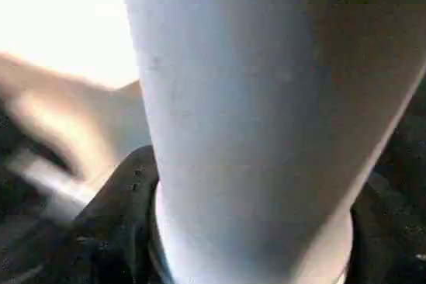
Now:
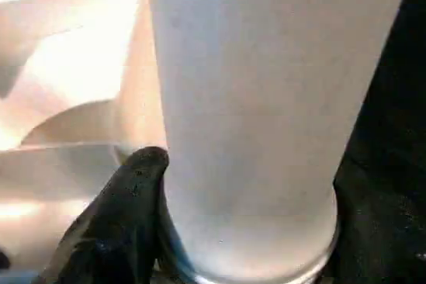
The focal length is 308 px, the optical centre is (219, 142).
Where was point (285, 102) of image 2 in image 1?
out of view
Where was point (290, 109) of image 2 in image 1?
out of view
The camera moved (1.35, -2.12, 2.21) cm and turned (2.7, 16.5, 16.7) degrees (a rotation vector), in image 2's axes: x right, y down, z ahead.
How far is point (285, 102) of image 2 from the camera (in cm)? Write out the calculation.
Match in image 1: out of view, so can't triangulate
Depth by eye ≈ 4.3 cm
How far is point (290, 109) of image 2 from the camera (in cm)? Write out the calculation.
Match in image 1: out of view, so can't triangulate
Depth by eye ≈ 4.4 cm
